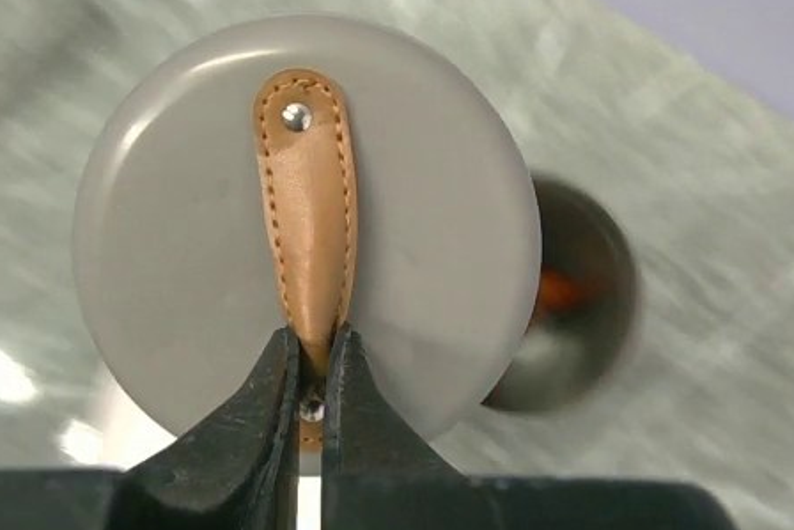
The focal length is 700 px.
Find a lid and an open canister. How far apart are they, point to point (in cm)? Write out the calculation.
Lid: pixel (171, 245), depth ≈ 15.1 cm
Open canister: pixel (596, 325), depth ≈ 33.6 cm
Gap in the image plane ≈ 16.3 cm
Depth gap = 33.6 - 15.1 = 18.5 cm
Total distance = √(gap in the image plane² + depth gap²) = √(16.3² + 18.5²) = 24.7 cm
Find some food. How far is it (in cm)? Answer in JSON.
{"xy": [555, 291], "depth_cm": 37.5}
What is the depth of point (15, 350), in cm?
45.8
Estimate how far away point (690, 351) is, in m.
0.434
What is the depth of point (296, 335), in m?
0.137
